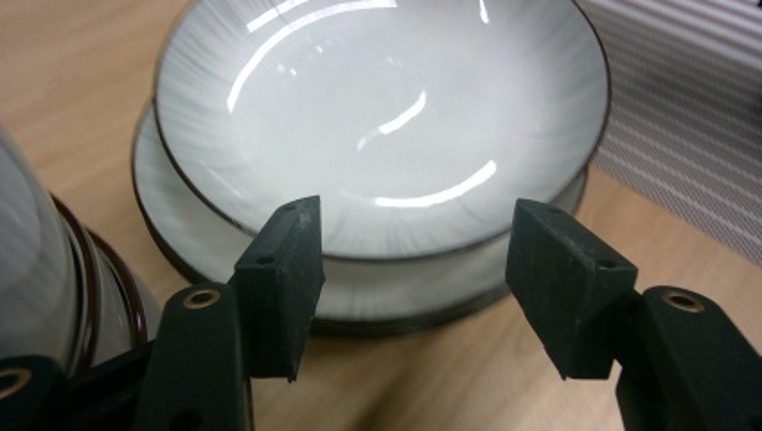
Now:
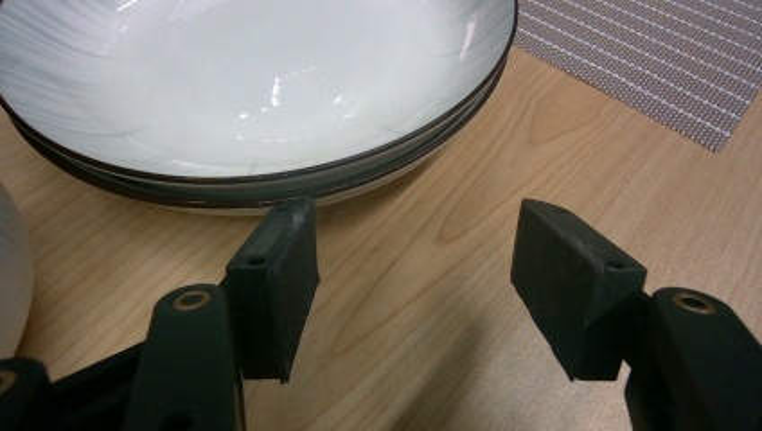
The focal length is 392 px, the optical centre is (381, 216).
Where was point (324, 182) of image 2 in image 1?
[435, 319]
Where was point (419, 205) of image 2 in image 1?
[496, 316]
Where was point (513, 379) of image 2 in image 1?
out of view
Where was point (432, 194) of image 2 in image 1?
[507, 305]
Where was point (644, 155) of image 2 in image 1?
[698, 269]
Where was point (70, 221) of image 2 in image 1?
hidden
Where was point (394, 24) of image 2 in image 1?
[463, 133]
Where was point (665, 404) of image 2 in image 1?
on the gripper
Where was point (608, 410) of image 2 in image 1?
out of view
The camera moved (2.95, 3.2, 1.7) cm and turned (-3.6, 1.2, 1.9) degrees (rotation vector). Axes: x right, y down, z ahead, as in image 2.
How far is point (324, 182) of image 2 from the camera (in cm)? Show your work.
Same point in image 1: (435, 319)
Lens distortion: small
Corrected for the turn = (435, 319) rotated by (3.6, -1.2, -1.9) degrees = (429, 291)
Shift in y = 291 - 182 = 109 px
Pixels from centre = 291 - 216 = 75 px
Depth = (focal length * move down - pixels from centre * move ahead) / shift = (392 * 3.2 - 75 * 1.7) / 109 = (1254.4 - 127.5) / 109 = 1126.9 / 109 = 10.3 cm
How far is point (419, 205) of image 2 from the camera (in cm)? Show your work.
Same point in image 1: (496, 316)
Lens distortion: small
Corrected for the turn = (496, 316) rotated by (3.6, -1.2, -1.9) degrees = (488, 286)
Shift in y = 286 - 205 = 81 px
Pixels from centre = 286 - 216 = 70 px
Depth = (focal length * move down - pixels from centre * move ahead) / shift = (392 * 3.2 - 70 * 1.7) / 81 = (1254.4 - 119) / 81 = 1135.4 / 81 = 14.0 cm
